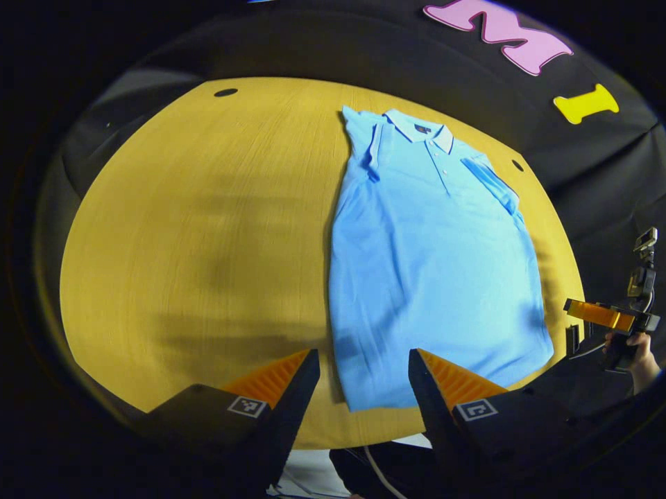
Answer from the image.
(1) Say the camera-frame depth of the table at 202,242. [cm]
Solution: It's about 18.4 centimetres away.
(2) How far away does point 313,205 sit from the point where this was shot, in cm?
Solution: The camera is 22.6 centimetres from point 313,205.
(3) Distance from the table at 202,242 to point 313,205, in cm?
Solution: approx 11.9 centimetres
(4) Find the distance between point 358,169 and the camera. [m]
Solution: Roughly 0.252 metres.
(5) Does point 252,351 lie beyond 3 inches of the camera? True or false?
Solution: true
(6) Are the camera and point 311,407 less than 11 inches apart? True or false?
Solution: true
